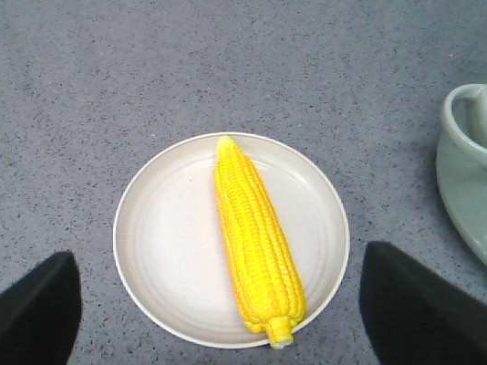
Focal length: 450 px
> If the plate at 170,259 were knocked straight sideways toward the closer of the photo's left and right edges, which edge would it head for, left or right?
left
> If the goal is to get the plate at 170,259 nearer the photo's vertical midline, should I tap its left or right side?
left
